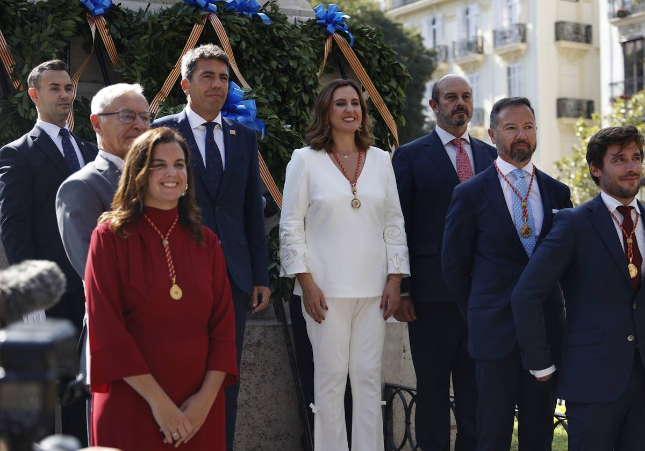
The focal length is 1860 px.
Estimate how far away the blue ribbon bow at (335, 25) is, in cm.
1314.1
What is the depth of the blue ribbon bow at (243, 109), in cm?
1134.4
